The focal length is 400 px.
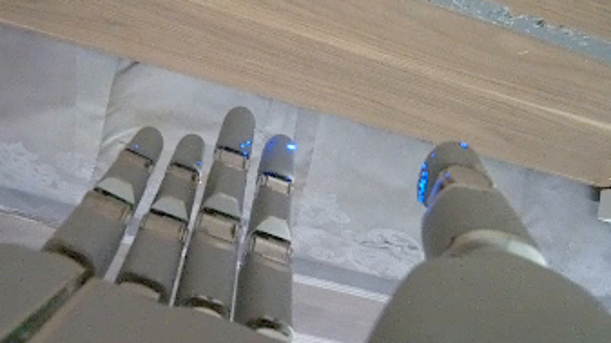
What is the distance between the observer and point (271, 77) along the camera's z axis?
1.535ft

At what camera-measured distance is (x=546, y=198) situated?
0.67m

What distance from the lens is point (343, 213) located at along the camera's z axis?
0.54 meters

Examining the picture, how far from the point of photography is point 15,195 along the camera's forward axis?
40.0 centimetres

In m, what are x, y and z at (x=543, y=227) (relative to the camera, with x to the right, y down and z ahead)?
(0.334, 0.081, 0.660)

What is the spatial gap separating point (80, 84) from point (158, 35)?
0.419 feet

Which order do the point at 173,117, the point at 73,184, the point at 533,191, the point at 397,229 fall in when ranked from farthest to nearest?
the point at 533,191
the point at 397,229
the point at 173,117
the point at 73,184

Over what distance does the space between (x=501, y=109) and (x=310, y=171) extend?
0.21m

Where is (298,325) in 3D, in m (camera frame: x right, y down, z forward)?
(-0.011, 0.178, 0.493)

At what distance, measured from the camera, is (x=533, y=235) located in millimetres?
650

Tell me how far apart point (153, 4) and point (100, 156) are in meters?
0.18

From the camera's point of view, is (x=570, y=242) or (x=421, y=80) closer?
(x=421, y=80)

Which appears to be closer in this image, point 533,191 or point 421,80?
point 421,80

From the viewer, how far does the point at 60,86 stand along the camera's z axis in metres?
0.44

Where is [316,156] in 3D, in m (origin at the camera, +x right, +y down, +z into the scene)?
(0.009, -0.016, 0.542)

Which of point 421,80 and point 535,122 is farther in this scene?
point 535,122

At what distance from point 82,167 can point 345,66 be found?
308 mm

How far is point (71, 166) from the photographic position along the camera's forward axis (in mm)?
428

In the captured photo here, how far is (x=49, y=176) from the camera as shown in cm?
41.6

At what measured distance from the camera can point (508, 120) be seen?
498mm

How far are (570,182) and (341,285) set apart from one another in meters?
0.39

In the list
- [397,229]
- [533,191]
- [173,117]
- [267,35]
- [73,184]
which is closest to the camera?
[267,35]

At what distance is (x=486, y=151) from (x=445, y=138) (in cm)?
6.8
